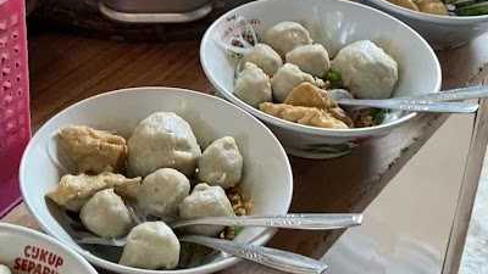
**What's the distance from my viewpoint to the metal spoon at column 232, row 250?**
Somewhere near 90.8 centimetres.

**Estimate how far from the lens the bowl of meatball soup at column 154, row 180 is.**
It's roughly 93.7 centimetres from the lens.

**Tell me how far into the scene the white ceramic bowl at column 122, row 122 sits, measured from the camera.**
Its depth is about 100.2 centimetres.

